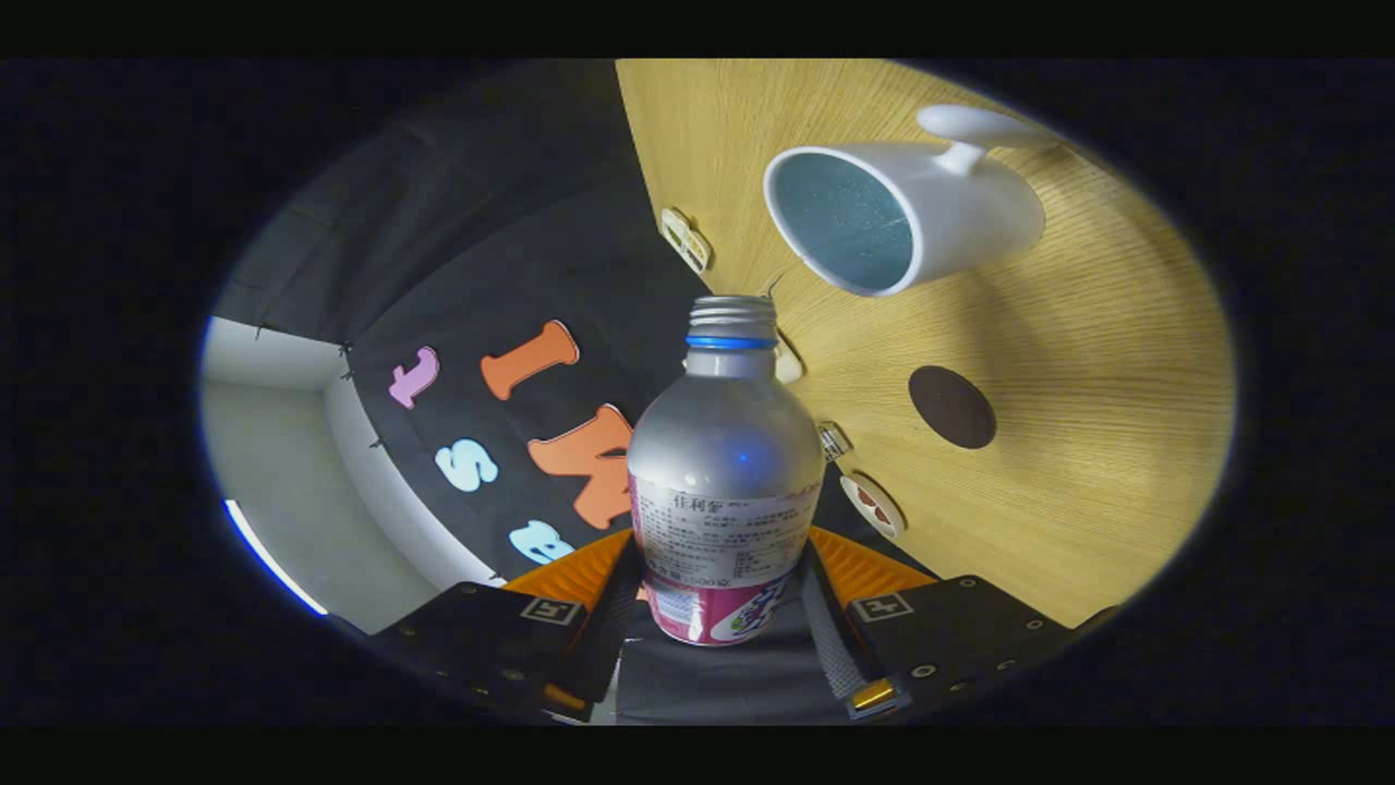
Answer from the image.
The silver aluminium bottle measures 0.060 m across.
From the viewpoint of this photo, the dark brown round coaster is 0.282 m away.
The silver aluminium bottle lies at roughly 0.093 m from the camera.
